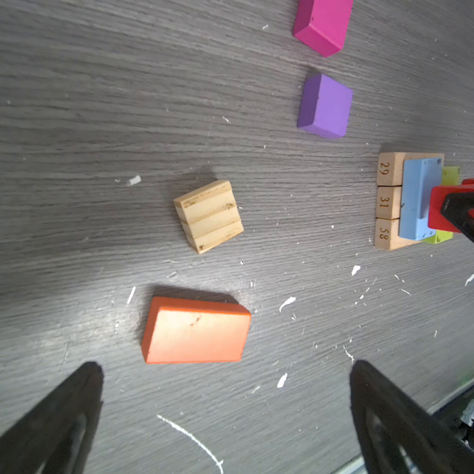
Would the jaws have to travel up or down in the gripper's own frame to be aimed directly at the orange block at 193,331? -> down
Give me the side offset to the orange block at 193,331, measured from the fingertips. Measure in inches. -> left by 0.6 inches
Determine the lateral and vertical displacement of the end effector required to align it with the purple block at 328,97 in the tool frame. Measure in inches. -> right by 2.7 inches / up by 3.2 inches
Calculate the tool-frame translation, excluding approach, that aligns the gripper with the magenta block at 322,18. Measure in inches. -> right by 2.4 inches / up by 4.7 inches
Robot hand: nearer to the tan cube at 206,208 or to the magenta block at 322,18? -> the tan cube
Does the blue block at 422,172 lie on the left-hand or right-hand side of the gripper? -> right
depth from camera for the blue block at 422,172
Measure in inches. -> 8.0 inches
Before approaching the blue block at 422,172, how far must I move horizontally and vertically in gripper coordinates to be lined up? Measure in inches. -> right by 6.1 inches / up by 1.2 inches
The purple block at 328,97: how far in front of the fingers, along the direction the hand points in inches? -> 4.8 inches
